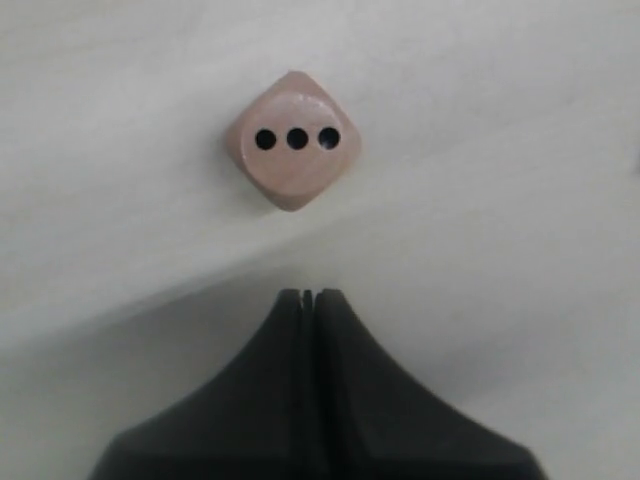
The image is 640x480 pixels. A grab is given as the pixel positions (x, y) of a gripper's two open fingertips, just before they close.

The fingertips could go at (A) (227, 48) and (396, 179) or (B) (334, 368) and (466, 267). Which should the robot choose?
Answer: A

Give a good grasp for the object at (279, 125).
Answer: [[225, 205], [359, 80]]

